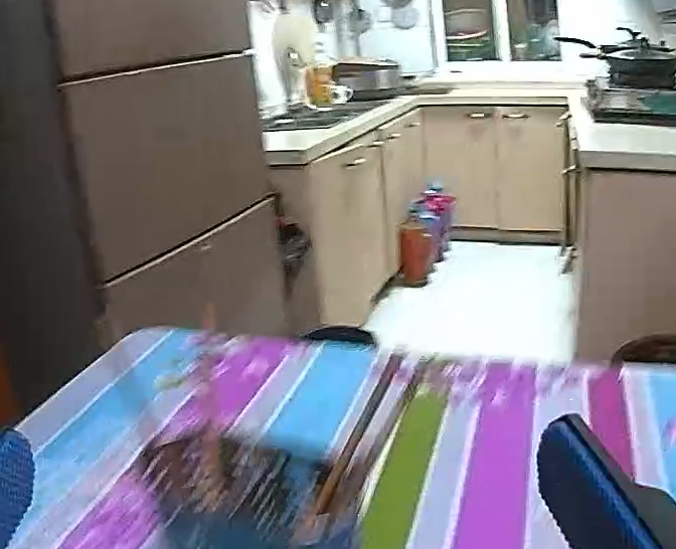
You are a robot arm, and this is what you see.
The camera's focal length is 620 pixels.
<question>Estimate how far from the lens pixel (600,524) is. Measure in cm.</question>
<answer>8.8 cm.</answer>
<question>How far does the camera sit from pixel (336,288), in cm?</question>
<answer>212.2 cm.</answer>
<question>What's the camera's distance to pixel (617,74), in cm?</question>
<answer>199.8 cm.</answer>
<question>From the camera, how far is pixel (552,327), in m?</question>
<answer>2.317 m.</answer>
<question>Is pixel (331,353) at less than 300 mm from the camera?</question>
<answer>Nope.</answer>
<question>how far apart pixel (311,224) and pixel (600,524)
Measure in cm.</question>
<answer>183.5 cm.</answer>
